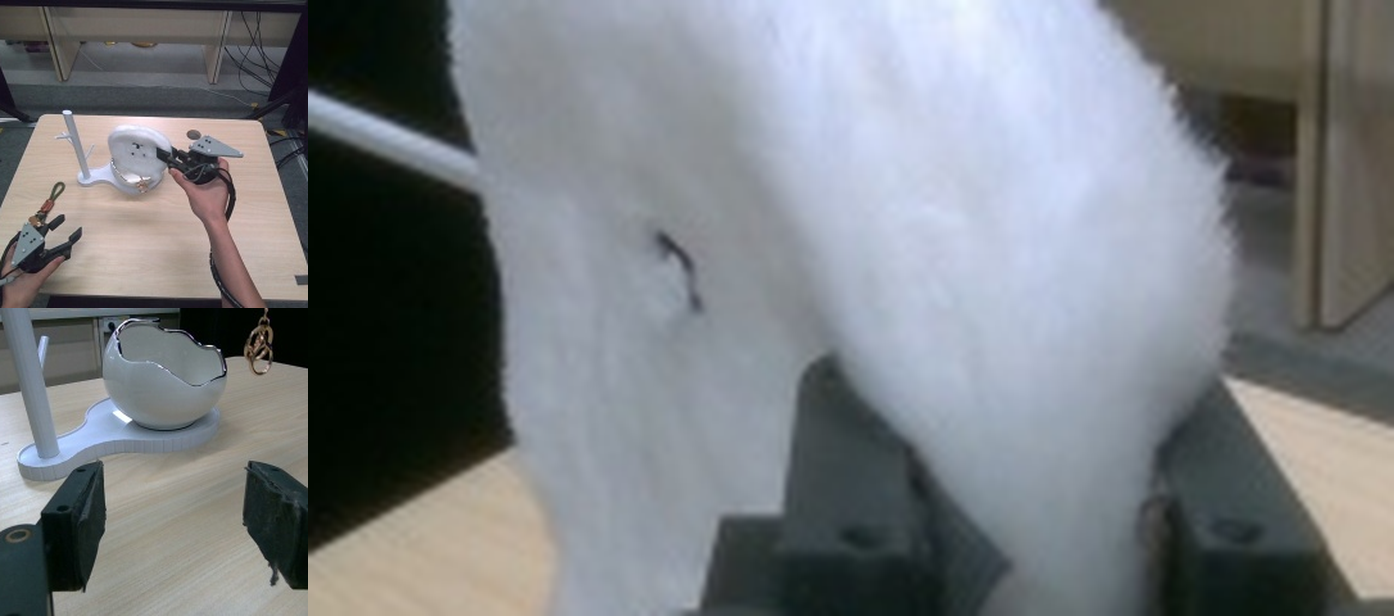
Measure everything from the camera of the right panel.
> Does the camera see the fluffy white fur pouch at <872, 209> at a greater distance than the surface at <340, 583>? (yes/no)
No
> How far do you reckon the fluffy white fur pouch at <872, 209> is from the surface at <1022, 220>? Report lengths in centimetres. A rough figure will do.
1 centimetre
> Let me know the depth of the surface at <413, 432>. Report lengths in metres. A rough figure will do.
0.97 metres
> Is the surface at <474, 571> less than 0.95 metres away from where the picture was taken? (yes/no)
Yes
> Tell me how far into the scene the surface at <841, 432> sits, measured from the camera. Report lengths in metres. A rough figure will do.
0.09 metres
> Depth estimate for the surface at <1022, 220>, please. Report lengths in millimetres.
88 millimetres
